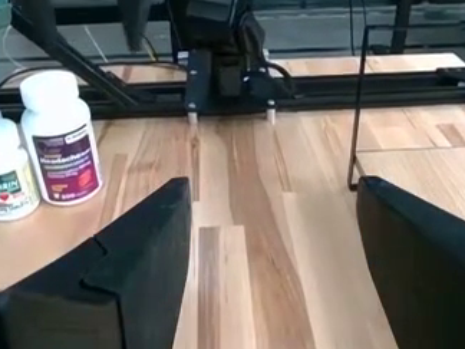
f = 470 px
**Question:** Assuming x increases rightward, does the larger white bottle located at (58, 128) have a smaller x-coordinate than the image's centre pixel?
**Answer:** yes

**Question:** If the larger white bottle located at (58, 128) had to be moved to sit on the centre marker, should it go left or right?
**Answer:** right

